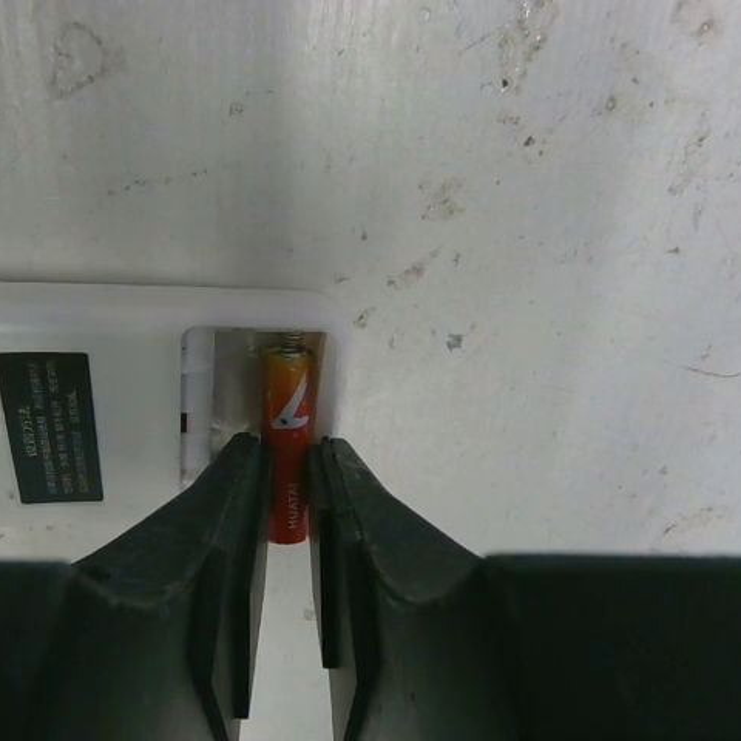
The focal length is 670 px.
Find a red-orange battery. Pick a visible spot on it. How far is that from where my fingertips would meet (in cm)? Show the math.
Where the fingertips would meet: pixel (287, 451), depth ≈ 14.9 cm
Red-orange battery: pixel (289, 362), depth ≈ 13.3 cm
Forward = object depth - fingertip depth = 13.3 - 14.9 = -1.6 cm
Right of the fingertips ≈ 0.1 cm
Down from the fingertips ≈ -2.0 cm
Total distance = sqrt(forward^2 + right^2 + down^2) = sqrt((-1.6)^2 + 0.1^2 + (-2.0)^2) = 2.6 cm
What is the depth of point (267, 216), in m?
0.134
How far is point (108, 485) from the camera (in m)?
0.142
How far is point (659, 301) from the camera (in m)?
0.153
